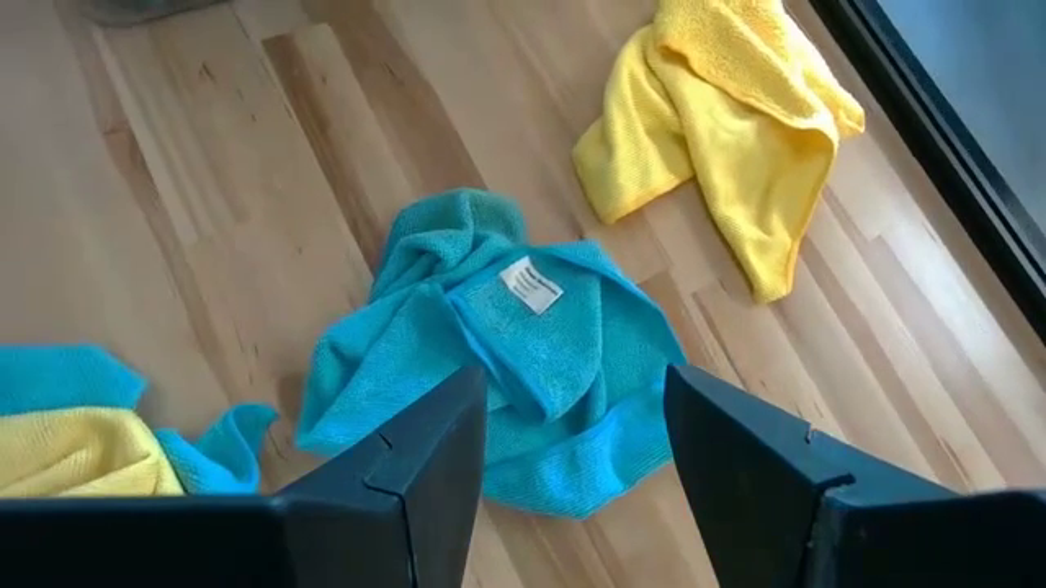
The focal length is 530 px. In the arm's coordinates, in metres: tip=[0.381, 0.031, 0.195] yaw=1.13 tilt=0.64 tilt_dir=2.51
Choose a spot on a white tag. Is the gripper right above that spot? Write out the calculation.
White tag: at (531, 286)
Going straight down, the gripper lands at: (507, 420)
Error right in the image ≈ 0.013 m
Error up in the image ≈ 0.075 m
Image right, in the arm's axes = (cos(yaw), sin(yaw)) = (cos(1.13), sin(1.13)) = (0.427, 0.904)
Image up, in the arm's axes = (-sin(yaw), cos(yaw)) = (-0.904, 0.427)
Move = error right × image right + error up × image up = 0.013 × (0.427, 0.904) + 0.075 × (-0.904, 0.427) = (-0.062, 0.044) m
Target = tip + move = (0.381, 0.031) + (-0.062, 0.044) = (0.319, 0.075) m
Distance to move = √((-0.062)² + 0.044²) = 0.076 m
Lined up (within 0.02 m)? 0.076 ≥ 0.02, so no
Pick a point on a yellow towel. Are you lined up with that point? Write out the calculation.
Yellow towel: at (731, 111)
Going straight down, the gripper lands at: (507, 420)
Error right in the image ≈ 0.152 m
Error up in the image ≈ 0.208 m
Image right, in the arm's axes = (cos(yaw), sin(yaw)) = (cos(1.13), sin(1.13)) = (0.427, 0.904)
Image up, in the arm's axes = (-sin(yaw), cos(yaw)) = (-0.904, 0.427)
Move = error right × image right + error up × image up = 0.152 × (0.427, 0.904) + 0.208 × (-0.904, 0.427) = (-0.123, 0.226) m
Target = tip + move = (0.381, 0.031) + (-0.123, 0.226) = (0.258, 0.257) m
Distance to move = √((-0.123)² + 0.226²) = 0.257 m
Lined up (within 0.02 m)? 0.257 ≥ 0.02, so no
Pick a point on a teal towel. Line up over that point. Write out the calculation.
Teal towel: at (56, 376)
Going straight down, the gripper lands at: (507, 420)
Error right in the image ≈ -0.221 m
Error up in the image ≈ 0.018 m
Image right, in the arm's axes = (cos(yaw), sin(yaw)) = (cos(1.13), sin(1.13)) = (0.427, 0.904)
Image up, in the arm's axes = (-sin(yaw), cos(yaw)) = (-0.904, 0.427)
Move = error right × image right + error up × image up = -0.221 × (0.427, 0.904) + 0.018 × (-0.904, 0.427) = (-0.111, -0.192) m
Target = tip + move = (0.381, 0.031) + (-0.111, -0.192) = (0.270, -0.161) m
Distance to move = √((-0.111)² + (-0.192)²) = 0.222 m
Lined up before the move (within 0.02 m)? 0.222 ≥ 0.02, so no
